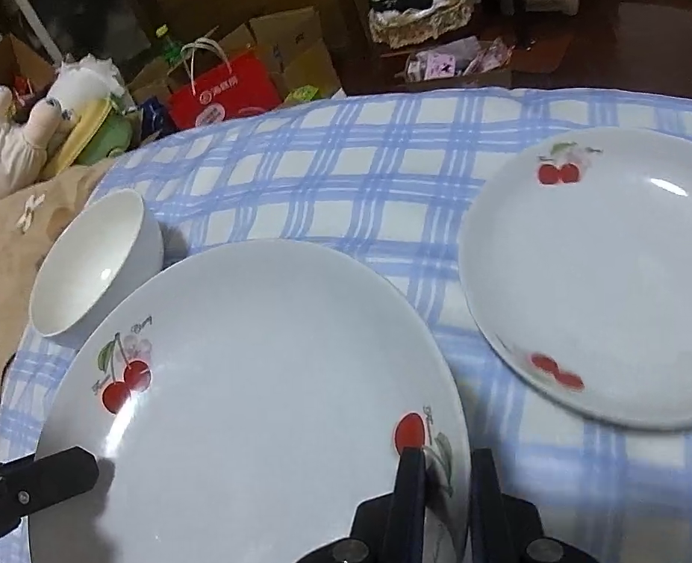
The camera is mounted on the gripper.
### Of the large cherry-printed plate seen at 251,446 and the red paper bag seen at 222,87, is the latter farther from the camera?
Yep.

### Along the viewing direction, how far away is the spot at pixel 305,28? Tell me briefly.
In camera coordinates, the spot at pixel 305,28 has a depth of 105.1 centimetres.

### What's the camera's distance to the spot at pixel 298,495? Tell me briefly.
Measured from the camera, the spot at pixel 298,495 is 14.6 centimetres away.

